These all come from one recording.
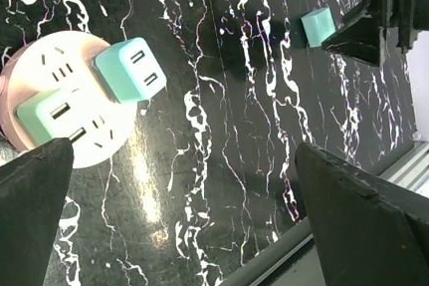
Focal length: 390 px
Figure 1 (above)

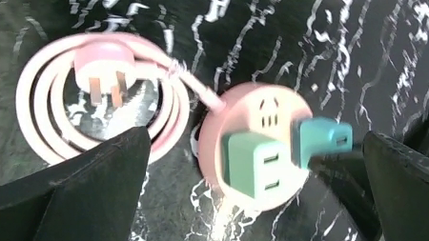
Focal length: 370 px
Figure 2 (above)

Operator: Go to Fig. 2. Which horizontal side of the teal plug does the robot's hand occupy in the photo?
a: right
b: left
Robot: b
